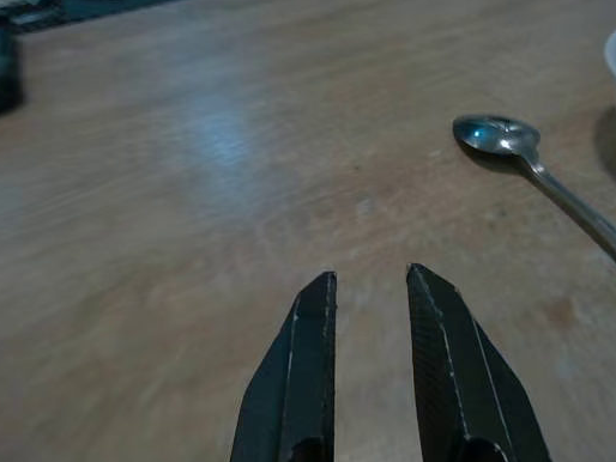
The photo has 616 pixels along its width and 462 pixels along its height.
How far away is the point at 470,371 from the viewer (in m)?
0.073

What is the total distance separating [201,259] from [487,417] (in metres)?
0.204

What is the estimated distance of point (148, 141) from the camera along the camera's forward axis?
0.346m

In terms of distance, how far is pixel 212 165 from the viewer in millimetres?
314

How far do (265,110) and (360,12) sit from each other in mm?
197

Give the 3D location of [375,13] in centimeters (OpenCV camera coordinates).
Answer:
(6.7, -21.3, 47.1)

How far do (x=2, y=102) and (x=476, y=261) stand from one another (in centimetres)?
39.3

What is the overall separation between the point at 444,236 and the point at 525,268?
0.136 feet

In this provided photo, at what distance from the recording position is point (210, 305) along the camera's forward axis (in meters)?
0.232

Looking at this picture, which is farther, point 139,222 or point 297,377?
point 139,222

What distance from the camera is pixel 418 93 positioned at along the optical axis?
34.8 centimetres

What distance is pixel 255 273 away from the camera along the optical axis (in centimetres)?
24.3

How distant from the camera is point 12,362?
22.6 cm

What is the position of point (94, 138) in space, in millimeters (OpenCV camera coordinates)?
(-154, -68, 362)

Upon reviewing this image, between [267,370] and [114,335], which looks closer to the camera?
[267,370]

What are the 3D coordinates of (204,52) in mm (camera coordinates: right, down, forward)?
(-94, -165, 452)

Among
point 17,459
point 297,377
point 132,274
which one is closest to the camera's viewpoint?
point 297,377

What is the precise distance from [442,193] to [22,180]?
27.3 centimetres

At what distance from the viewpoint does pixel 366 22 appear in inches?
18.06

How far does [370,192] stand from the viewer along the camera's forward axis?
10.83 inches

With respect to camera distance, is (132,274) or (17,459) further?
(132,274)

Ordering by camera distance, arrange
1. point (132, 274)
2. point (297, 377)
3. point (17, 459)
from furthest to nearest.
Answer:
point (132, 274) → point (17, 459) → point (297, 377)

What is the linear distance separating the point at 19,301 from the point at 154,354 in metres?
0.086
